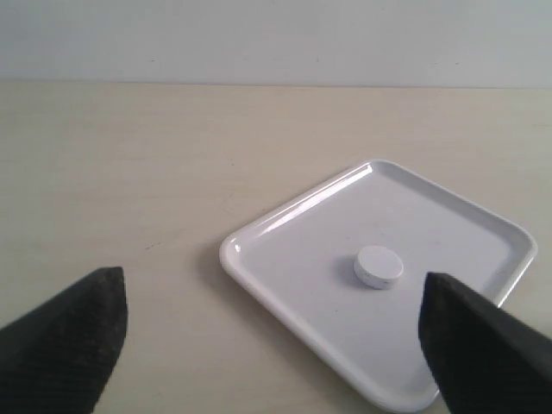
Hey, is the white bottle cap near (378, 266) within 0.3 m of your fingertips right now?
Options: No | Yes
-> Yes
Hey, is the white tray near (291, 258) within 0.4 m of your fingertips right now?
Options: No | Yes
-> Yes
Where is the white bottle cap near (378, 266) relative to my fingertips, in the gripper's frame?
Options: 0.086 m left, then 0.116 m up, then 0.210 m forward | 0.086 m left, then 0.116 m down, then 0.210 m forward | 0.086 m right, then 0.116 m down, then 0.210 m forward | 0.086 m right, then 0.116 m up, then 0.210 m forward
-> 0.086 m right, then 0.116 m down, then 0.210 m forward
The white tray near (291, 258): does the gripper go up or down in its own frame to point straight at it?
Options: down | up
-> down
